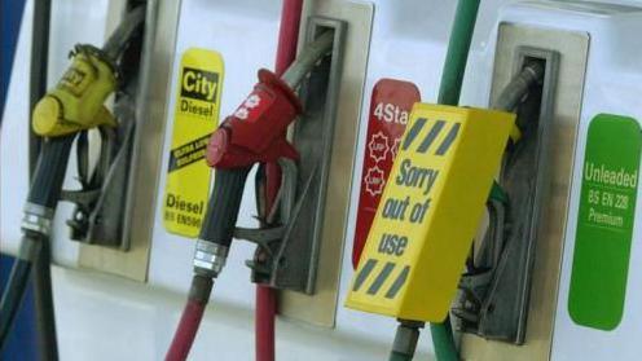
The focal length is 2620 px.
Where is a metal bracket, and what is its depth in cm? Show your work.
Position in the image: (520, 223)
Endpoints: (489, 337), (549, 52)
Apparent size = √((549 − 489)² + (337 − 52)²) = 291 px
Actual size ≈ 34.1 cm
Depth = focal length × actual size ÷ apparent size = 2620 × 34.1 ÷ 291 = 307.0 cm
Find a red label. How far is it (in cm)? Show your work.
Position in the image: (381, 149)
Endpoints: (354, 265), (398, 80)
Apparent size = √((398 − 354)² + (265 − 80)²) = 190 px
Actual size ≈ 23.6 cm
Depth = focal length × actual size ÷ apparent size = 2620 × 23.6 ÷ 190 = 325.4 cm
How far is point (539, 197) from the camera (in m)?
3.049
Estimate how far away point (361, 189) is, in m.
3.275
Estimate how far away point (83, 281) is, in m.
3.763
